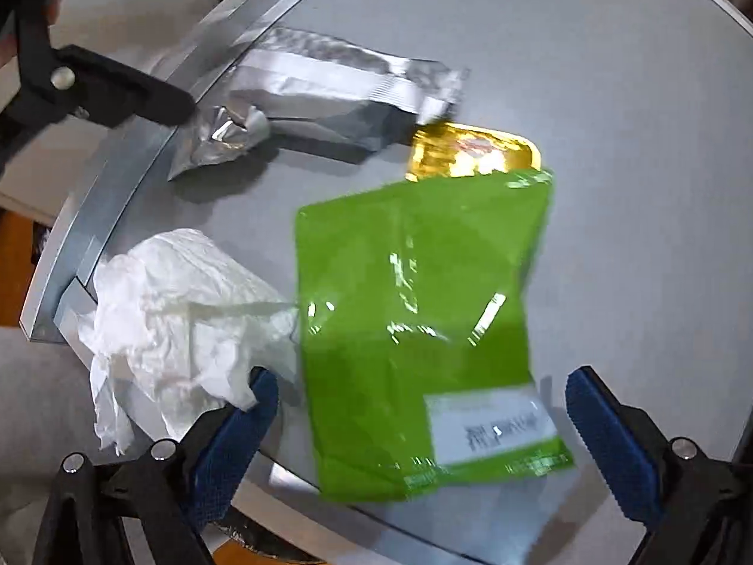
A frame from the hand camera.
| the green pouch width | 7.2 centimetres |
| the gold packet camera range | 13.1 centimetres |
